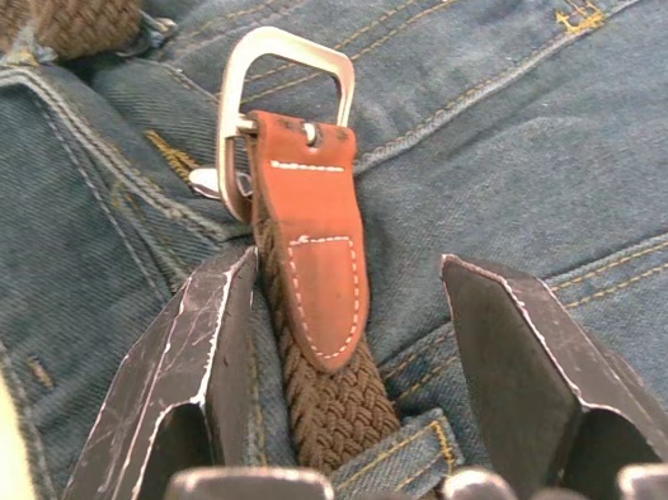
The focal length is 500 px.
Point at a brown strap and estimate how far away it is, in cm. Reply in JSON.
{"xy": [342, 414], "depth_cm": 11.0}
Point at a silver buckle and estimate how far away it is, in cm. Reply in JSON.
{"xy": [266, 39], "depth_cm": 12.2}
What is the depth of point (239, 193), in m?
0.118
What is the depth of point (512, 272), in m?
0.083
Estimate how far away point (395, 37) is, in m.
0.171
